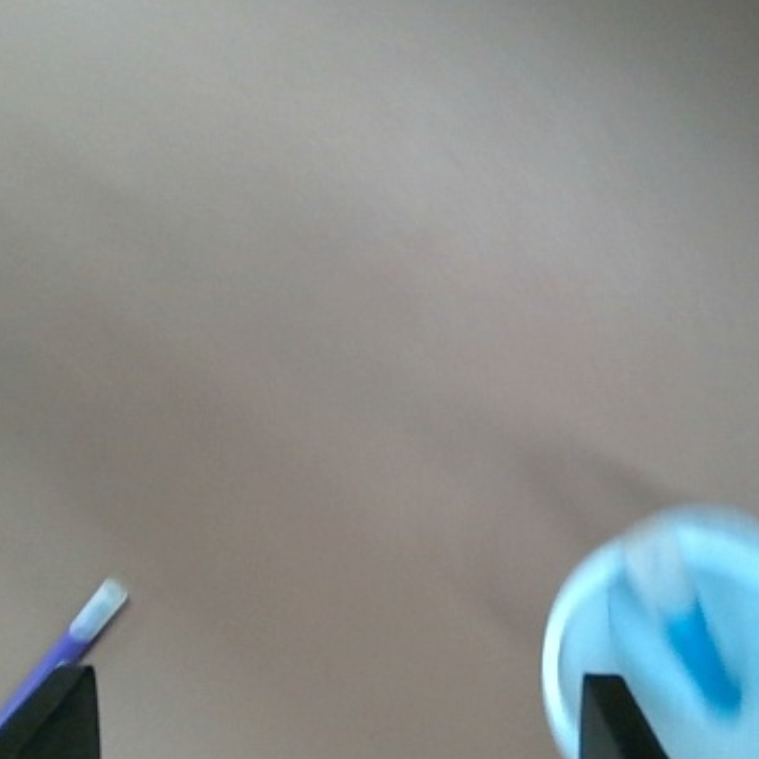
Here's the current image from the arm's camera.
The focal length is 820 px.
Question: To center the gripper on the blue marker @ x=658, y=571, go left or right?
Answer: I'd say right.

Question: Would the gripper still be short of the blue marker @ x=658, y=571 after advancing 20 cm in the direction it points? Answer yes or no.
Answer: No

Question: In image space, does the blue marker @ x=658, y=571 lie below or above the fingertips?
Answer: The blue marker @ x=658, y=571 appears above the fingertips in the photo.

